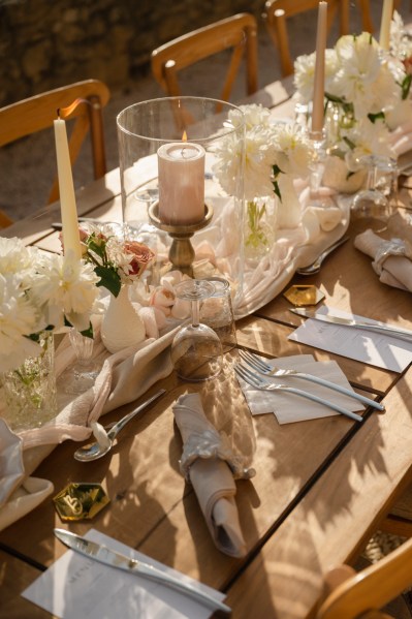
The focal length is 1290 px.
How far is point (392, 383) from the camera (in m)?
1.703
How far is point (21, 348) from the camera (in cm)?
147.6
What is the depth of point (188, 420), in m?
1.591
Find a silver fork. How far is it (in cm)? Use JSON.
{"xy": [298, 374], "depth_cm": 169.1}
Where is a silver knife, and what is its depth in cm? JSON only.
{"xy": [134, 566], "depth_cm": 141.6}
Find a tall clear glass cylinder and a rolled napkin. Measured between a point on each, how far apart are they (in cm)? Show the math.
Tall clear glass cylinder: at (185, 186), depth ≈ 178.2 cm
Rolled napkin: at (212, 472), depth ≈ 149.7 cm
Gap across the image ≈ 36.0 cm
Depth gap = 178.2 - 149.7 = 28.5 cm
Total distance = sqrt(gap across the image^2 + depth gap^2) = sqrt(36.0^2 + 28.5^2) = 45.9 cm
